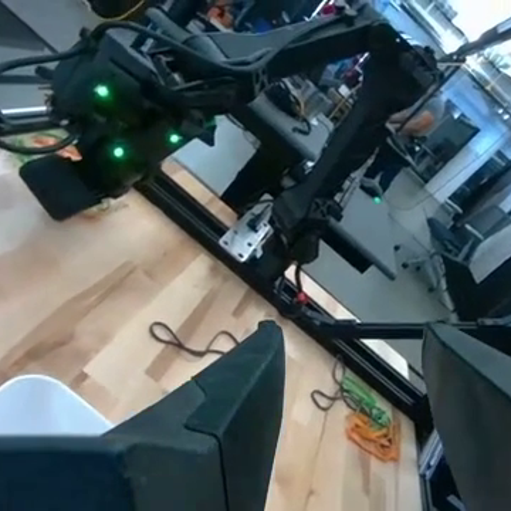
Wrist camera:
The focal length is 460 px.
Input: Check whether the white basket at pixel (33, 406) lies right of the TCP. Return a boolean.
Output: false
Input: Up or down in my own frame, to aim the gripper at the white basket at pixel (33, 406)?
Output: It's down in the gripper's frame.
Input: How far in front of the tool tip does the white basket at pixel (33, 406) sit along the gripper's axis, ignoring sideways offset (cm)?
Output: 14.7 centimeters ahead.
